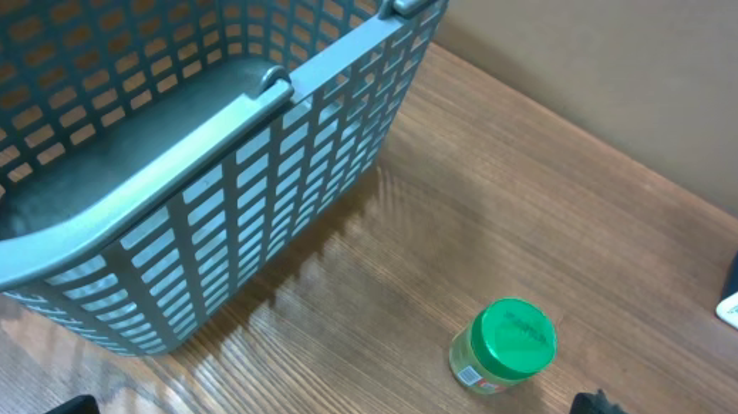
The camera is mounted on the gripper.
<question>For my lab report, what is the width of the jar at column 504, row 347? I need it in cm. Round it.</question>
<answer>It measures about 6 centimeters.</answer>
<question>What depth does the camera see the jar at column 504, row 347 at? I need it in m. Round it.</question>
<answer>Looks like 0.37 meters.</answer>
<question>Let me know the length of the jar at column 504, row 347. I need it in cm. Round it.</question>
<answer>About 9 centimeters.</answer>
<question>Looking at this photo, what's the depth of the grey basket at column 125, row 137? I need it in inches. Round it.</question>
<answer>The grey basket at column 125, row 137 sits about 20 inches away.</answer>
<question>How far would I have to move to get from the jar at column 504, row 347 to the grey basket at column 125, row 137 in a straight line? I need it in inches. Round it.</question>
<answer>My estimate is 17 inches.</answer>
